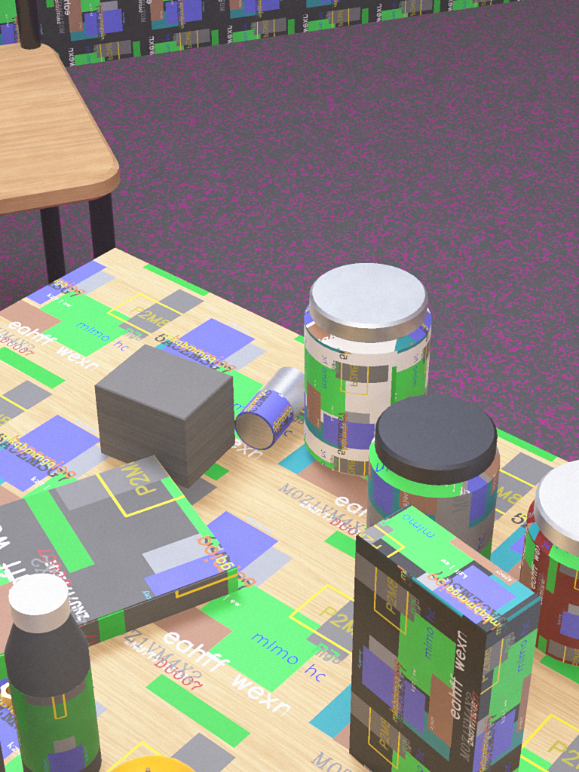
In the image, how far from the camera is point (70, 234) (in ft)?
8.29

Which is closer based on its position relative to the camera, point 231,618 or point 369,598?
point 369,598

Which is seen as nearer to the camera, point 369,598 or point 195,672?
point 369,598

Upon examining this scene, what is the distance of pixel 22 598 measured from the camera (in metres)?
0.76

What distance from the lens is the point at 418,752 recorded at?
782 millimetres

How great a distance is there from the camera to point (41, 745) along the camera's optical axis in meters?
0.80

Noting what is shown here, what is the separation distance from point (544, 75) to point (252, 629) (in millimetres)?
2313

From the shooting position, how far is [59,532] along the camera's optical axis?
965mm

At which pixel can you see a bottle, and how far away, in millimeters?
[50,680], 768 millimeters

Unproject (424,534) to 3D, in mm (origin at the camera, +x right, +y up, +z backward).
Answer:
(68, -74, -745)

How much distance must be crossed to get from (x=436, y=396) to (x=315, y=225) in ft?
5.44

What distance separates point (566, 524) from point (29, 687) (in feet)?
1.02

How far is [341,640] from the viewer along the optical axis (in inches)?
36.01

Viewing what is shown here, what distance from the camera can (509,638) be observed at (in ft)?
2.32

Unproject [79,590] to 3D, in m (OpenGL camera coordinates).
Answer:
(-0.130, -0.126, -0.922)

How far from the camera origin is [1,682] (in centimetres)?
88.8

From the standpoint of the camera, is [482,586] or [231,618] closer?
[482,586]

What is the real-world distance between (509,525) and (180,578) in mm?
227
